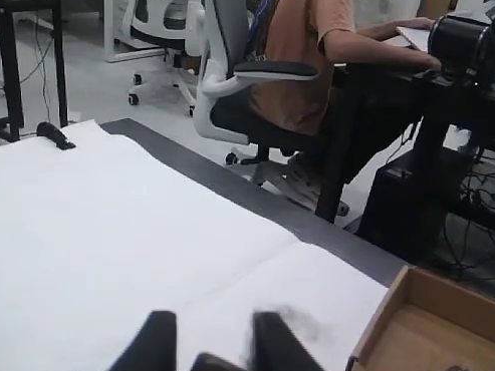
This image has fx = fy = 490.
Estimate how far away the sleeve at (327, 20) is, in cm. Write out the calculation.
Actual size: about 11.8 cm
Edges: (311, 22), (352, 19)
Size in the image = sqrt((352 - 311)^2 + (22 - 19)^2) = 41 px
Depth = focal length * actual size / size in the image = 490 * 11.8 / 41 = 141.0 cm
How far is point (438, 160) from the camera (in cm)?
179.0
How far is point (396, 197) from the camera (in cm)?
163.4
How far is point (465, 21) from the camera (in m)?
0.896
